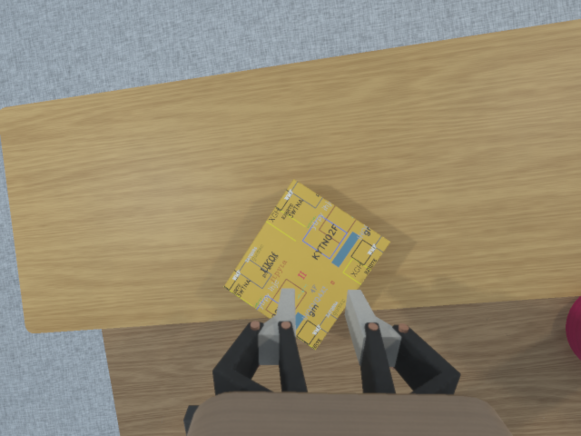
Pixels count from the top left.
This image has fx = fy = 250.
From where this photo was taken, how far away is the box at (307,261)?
22.3 cm
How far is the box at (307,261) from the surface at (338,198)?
7.8 cm
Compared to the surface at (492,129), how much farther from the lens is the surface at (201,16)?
89.2 cm
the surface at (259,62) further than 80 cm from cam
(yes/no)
yes
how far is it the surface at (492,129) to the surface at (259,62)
112.0 cm
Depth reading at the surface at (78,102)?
28.2 cm
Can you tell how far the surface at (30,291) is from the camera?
29.4 cm
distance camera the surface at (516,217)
24.9 cm
